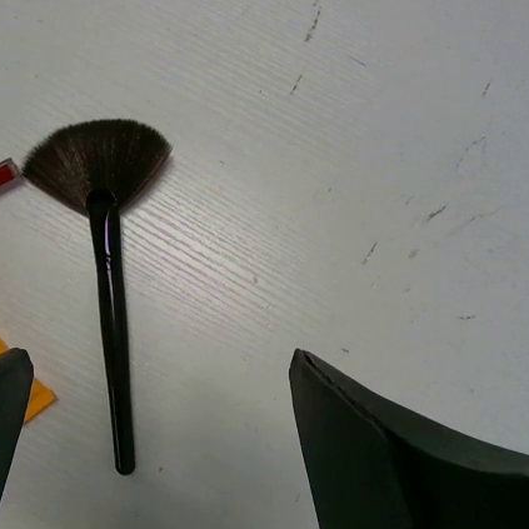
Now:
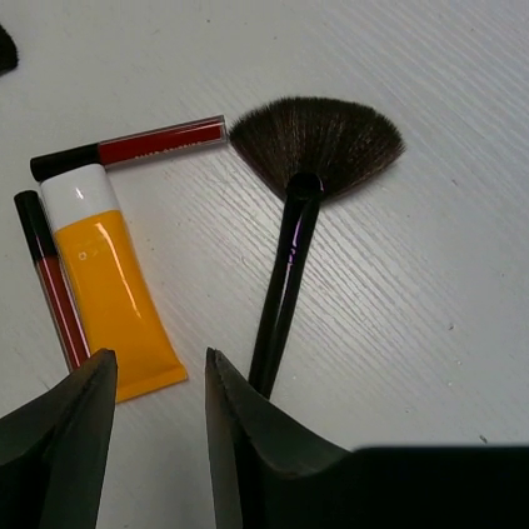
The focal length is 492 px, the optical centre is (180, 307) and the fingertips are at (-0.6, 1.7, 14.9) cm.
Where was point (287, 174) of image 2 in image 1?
[82, 194]
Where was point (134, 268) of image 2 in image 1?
out of view
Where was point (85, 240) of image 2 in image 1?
out of view
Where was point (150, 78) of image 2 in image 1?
out of view
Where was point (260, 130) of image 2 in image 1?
[47, 162]
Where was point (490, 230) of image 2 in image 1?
[260, 193]
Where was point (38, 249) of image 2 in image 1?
out of view
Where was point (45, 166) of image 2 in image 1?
out of view
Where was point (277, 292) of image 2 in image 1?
[106, 297]
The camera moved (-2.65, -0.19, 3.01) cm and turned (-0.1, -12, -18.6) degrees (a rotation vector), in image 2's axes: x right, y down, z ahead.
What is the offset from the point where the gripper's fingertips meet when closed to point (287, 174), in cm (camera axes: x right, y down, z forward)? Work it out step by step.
Same point in image 1: (82, 194)
Lens distortion: small
Without the rotation = (82, 194) rotated by (0.1, 12, 18.6) degrees = (225, 186)
Disparity in x = 225 - 287 = -62 px
Pixels from centre = 225 - 180 = 45 px
Depth = (focal length * move right - pixels from centre * move ahead) / disparity = (492 * (-2.65) - 45 * 3.01) / (-62) = (-1303.8 - 135.45) / (-62) = -1439.25 / (-62) = 23.2 cm
Right of the camera = (x - centre x) * depth / focal length = (287 - 180) * 23.2 / 492 = 5.0 cm
Down from the camera = (y - centre y) * depth / focal length = (174 - 307) * 23.2 / 492 = -6.3 cm
From the fingertips = (right, down, depth) - fingertips = (5.0, -6.3, 23.2) - (-0.6, 1.7, 14.9) = (5.6, -8.0, 8.3) cm
Between the fingers? no
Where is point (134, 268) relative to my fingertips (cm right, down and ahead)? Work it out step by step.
Same point in image 1: out of view, so can't triangulate
Estimated depth: about 24.0 cm
Right of the camera = (x - centre x) * depth / focal length = (134 - 180) * 24.0 / 492 = -2.2 cm
Down from the camera = (y - centre y) * depth / focal length = (268 - 307) * 24.0 / 492 = -1.9 cm
From the fingertips = (right, down, depth) - fingertips = (-2.2, -1.9, 24.0) - (-0.6, 1.7, 14.9) = (-1.6, -3.6, 9.1) cm
Between the fingers? no
